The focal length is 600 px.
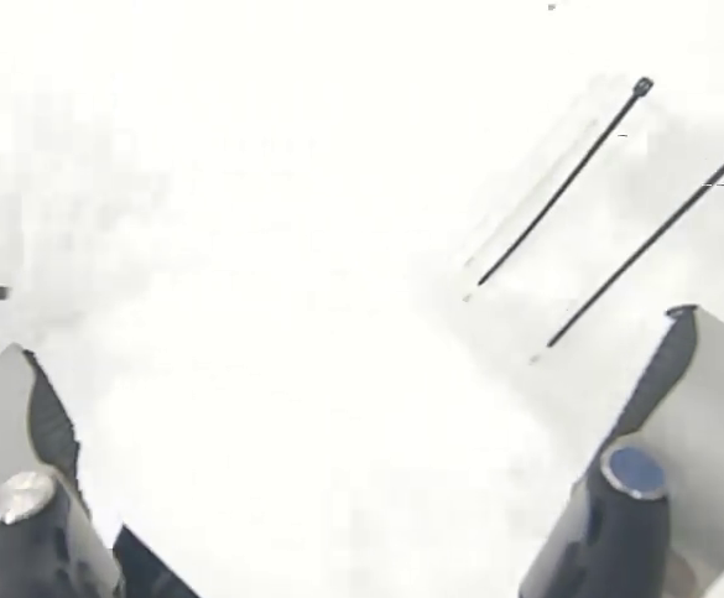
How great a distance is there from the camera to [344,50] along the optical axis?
0.263m

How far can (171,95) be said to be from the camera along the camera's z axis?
303 millimetres

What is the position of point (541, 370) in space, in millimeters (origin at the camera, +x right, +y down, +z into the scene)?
(77, 31, 239)

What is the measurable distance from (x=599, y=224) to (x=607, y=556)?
0.598ft

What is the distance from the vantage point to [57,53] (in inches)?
13.16

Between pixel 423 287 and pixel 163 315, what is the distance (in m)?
0.155

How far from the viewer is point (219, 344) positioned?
0.996 feet

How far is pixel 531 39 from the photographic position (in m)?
0.231

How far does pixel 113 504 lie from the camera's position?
34.6cm

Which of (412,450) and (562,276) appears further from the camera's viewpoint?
(412,450)

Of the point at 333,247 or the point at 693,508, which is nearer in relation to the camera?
the point at 693,508

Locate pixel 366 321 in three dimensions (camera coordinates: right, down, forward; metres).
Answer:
(0.003, 0.012, 0.268)

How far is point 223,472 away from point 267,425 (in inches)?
1.74

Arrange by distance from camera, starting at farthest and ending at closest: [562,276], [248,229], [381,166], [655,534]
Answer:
1. [248,229]
2. [381,166]
3. [562,276]
4. [655,534]

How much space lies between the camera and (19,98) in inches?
13.79

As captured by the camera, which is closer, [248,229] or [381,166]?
[381,166]

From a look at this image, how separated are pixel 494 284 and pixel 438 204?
0.140 feet

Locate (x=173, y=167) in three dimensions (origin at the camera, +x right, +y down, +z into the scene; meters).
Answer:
(-0.103, -0.072, 0.307)

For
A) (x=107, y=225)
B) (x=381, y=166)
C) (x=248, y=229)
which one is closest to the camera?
(x=381, y=166)

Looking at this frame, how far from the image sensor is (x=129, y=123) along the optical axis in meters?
0.316

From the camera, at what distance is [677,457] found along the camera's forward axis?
0.251ft

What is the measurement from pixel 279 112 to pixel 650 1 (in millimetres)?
161

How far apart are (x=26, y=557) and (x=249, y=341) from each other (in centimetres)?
22.6
